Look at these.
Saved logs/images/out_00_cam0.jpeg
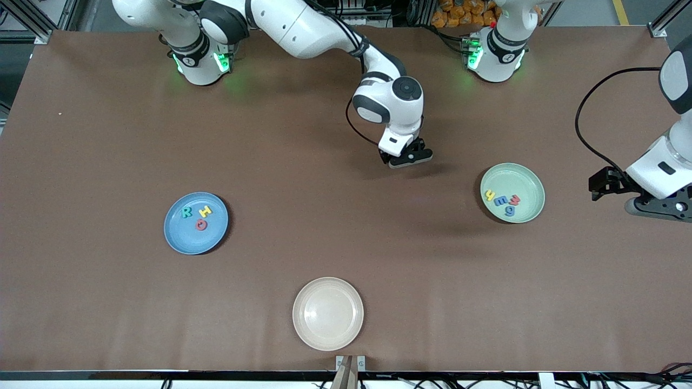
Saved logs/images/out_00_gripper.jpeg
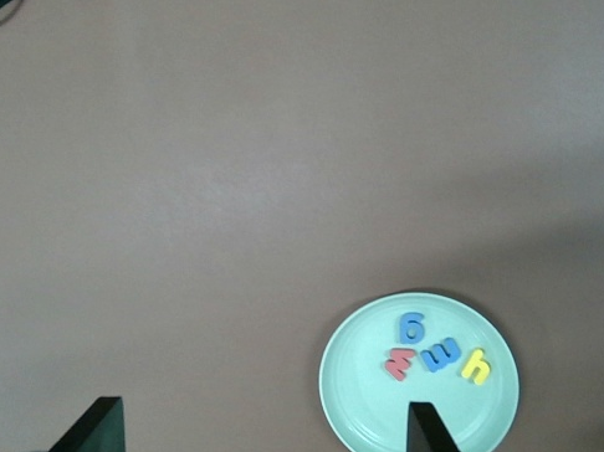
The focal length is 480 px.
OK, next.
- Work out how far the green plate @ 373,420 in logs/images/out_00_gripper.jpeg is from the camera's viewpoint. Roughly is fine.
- 520 millimeters
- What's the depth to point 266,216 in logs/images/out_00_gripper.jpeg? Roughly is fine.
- 526 millimeters
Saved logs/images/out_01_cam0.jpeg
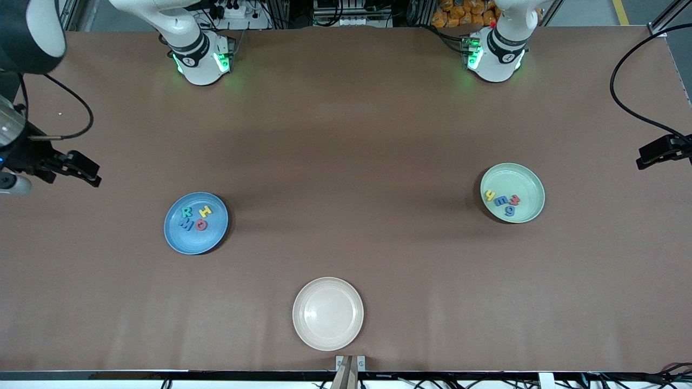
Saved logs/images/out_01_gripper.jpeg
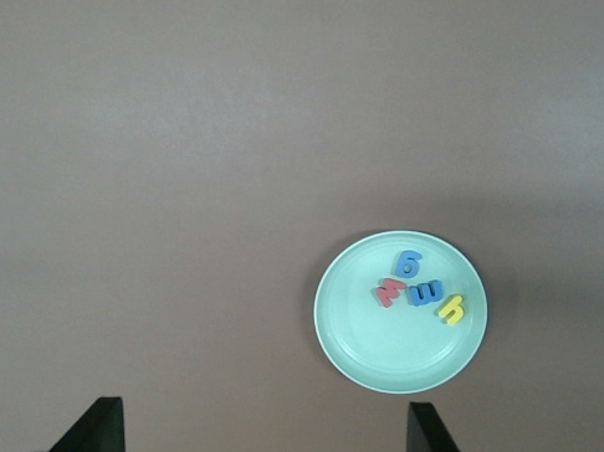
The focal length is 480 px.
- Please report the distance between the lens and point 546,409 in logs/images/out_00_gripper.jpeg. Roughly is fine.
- 495 millimeters
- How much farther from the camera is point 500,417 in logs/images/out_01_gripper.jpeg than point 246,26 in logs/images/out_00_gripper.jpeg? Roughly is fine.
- 81 millimeters
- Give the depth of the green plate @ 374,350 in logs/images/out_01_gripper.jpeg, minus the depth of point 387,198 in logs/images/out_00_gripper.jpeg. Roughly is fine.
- 87 millimeters
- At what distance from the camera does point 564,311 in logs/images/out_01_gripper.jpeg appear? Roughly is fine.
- 570 millimeters
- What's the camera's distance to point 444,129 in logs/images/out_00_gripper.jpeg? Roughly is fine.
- 490 millimeters
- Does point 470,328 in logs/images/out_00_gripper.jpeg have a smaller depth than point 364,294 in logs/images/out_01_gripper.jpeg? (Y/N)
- Y
